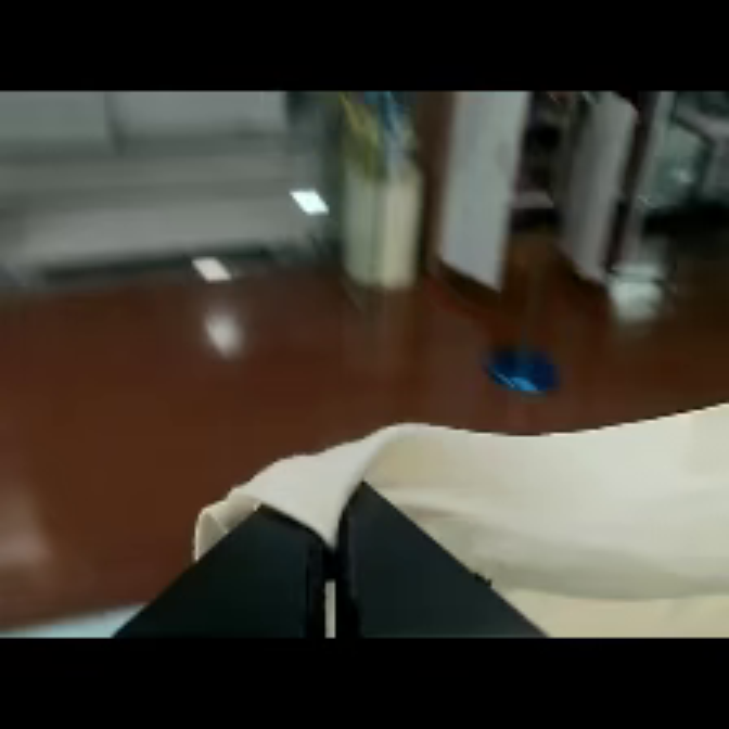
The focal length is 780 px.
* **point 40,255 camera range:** 121.2 cm
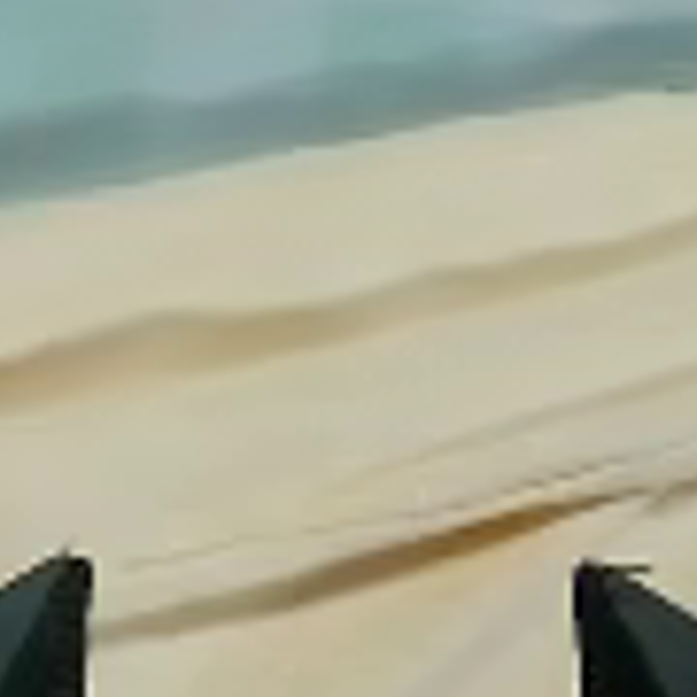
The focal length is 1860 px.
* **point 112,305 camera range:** 33.2 cm
